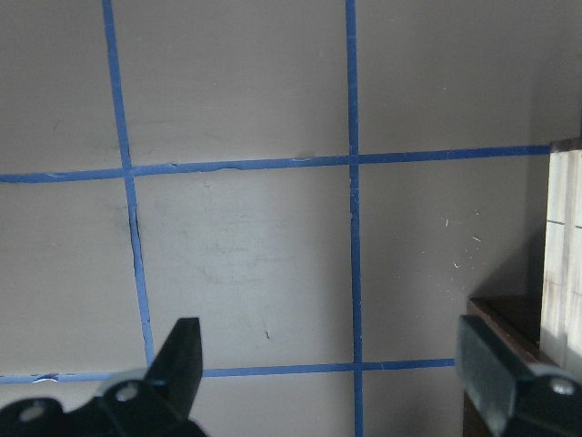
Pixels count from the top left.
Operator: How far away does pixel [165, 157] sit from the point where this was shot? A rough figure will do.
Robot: 46 cm.
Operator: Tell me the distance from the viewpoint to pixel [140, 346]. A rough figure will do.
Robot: 48 cm.
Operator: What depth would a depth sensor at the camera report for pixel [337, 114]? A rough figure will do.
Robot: 45 cm.
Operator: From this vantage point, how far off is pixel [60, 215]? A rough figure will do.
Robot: 47 cm.
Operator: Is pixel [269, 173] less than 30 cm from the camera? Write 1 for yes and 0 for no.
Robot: 0
